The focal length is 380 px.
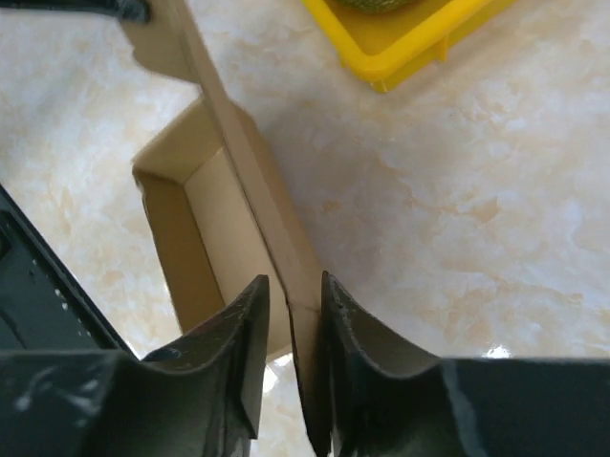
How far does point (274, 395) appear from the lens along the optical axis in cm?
28.6

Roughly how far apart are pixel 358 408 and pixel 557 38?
312 mm

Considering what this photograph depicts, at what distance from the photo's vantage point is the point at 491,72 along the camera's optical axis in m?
0.274

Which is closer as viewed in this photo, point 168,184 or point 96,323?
point 168,184

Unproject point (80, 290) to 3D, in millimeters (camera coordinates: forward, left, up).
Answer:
(353, 214, -59)

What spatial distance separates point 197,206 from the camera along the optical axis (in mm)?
324

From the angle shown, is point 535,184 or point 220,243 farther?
point 220,243

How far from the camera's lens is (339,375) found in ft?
0.293

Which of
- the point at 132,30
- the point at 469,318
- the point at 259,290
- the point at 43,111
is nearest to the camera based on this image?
the point at 259,290

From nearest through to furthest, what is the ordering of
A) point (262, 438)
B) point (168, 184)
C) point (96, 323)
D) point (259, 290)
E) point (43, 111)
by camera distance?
point (259, 290) → point (262, 438) → point (168, 184) → point (96, 323) → point (43, 111)

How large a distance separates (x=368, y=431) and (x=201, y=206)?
285 mm

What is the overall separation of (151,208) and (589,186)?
0.310 m

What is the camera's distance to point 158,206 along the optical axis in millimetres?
294

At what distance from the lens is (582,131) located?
0.252 m

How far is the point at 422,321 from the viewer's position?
26.4cm

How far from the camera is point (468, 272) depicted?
0.260 metres

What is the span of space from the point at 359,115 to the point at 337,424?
0.250 meters

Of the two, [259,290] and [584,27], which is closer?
[259,290]

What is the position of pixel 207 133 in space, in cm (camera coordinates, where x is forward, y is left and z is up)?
(30.2, 7.8, 7.7)

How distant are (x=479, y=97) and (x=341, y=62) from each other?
111 mm

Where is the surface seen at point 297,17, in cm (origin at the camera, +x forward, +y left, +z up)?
(32.6, 0.6, 18.4)

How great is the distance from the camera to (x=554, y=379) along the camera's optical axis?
3.3cm

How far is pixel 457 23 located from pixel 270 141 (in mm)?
160
